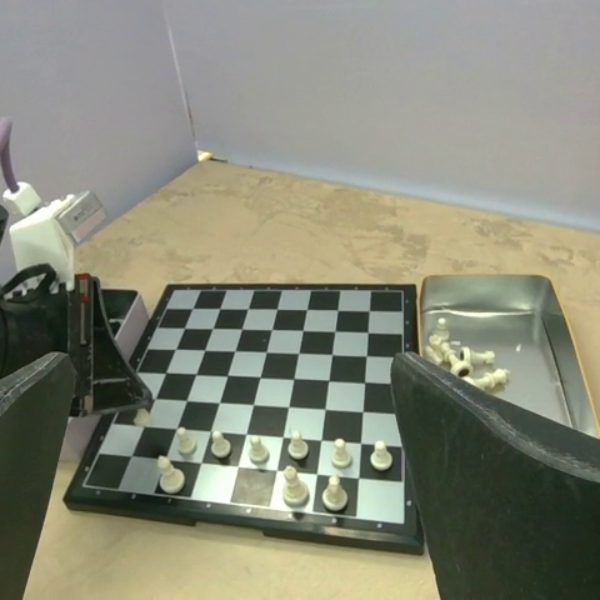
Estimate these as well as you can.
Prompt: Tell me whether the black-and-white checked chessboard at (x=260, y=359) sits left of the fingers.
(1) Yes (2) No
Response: 2

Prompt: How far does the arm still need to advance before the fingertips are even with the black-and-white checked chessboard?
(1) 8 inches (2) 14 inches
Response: 1

